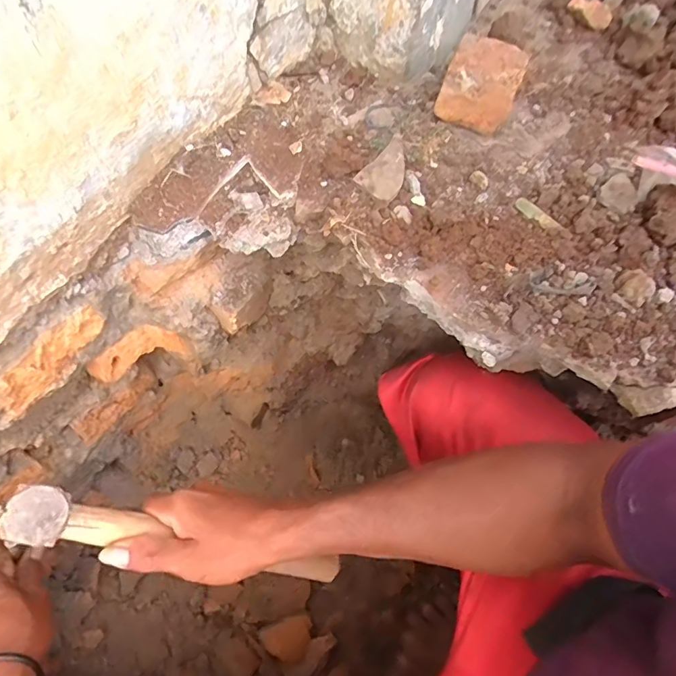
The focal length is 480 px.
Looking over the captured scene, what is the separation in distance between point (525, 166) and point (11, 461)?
1.878 feet

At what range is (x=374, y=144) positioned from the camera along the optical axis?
46.0 cm

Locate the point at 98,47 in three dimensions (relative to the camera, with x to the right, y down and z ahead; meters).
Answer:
(-0.153, -0.185, 0.310)

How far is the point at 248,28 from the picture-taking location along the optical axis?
41.8 centimetres

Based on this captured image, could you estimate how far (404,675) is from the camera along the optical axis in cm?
65.2

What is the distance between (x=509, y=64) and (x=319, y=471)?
0.57m

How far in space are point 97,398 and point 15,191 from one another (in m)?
0.27

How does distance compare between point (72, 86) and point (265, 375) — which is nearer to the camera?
point (72, 86)

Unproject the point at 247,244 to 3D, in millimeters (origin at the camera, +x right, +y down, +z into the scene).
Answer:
(-80, -82, 425)

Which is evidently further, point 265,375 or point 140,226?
point 265,375

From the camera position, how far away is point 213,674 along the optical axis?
0.62 m

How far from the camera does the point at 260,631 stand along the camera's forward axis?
2.096 ft

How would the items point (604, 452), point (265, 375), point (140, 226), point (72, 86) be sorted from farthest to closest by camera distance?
point (265, 375) > point (140, 226) > point (604, 452) > point (72, 86)

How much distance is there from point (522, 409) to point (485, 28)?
0.41 metres

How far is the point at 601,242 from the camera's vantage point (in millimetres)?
405

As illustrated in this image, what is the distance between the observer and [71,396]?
0.50 metres

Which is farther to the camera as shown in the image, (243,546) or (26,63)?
(243,546)

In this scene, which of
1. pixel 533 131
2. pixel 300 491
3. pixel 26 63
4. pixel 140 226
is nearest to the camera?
pixel 26 63

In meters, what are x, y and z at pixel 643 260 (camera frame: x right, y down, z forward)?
(0.251, -0.064, 0.397)

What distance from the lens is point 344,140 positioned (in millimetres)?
457

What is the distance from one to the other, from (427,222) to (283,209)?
127mm

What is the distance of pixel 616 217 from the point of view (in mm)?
419

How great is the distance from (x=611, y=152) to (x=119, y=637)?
0.76 metres
